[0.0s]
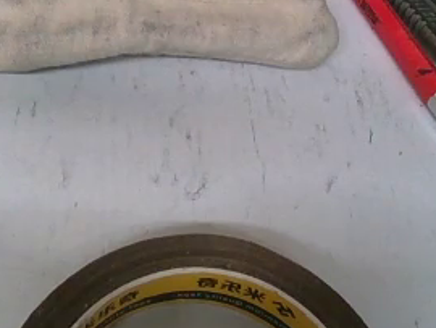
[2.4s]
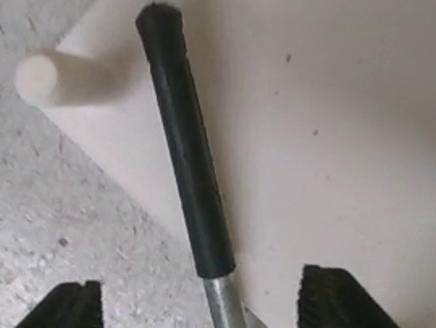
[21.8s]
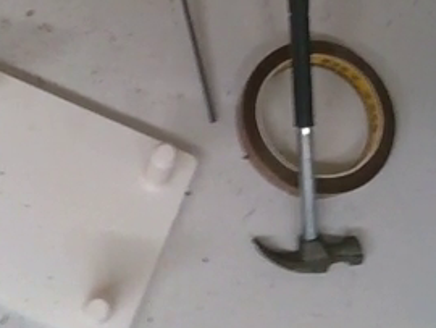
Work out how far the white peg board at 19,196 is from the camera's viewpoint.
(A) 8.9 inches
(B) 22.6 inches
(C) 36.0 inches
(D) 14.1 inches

D

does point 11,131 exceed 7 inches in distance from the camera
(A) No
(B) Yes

B

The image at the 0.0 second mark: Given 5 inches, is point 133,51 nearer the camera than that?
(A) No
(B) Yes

A

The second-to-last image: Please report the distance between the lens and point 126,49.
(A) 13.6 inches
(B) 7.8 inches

B

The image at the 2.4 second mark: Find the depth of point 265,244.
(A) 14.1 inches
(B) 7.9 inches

B

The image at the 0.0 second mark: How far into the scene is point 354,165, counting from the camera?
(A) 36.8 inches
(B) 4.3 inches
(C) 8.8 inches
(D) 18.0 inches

C

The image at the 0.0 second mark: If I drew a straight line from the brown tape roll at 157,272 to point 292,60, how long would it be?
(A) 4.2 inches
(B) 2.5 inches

A

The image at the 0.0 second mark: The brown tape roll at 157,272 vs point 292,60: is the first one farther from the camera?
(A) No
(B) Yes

A

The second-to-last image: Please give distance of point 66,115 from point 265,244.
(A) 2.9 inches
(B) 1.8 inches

A

